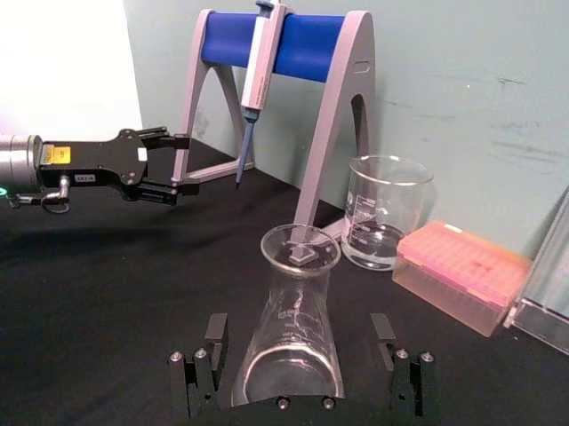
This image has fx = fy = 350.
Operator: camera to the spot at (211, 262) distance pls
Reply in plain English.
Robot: Roughly 16.6 inches.
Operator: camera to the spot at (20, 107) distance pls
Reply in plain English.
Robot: Roughly 33.9 inches.
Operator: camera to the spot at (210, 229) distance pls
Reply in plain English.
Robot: Roughly 19.2 inches.
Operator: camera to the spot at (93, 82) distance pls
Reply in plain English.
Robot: Roughly 37.1 inches.
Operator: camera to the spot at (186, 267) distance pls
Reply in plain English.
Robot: Roughly 16.1 inches.
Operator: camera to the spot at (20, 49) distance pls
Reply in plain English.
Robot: Roughly 32.2 inches.
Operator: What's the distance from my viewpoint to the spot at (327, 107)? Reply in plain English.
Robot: About 14.7 inches.
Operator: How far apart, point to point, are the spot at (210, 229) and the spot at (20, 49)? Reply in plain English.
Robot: Around 29.1 inches, point to point.
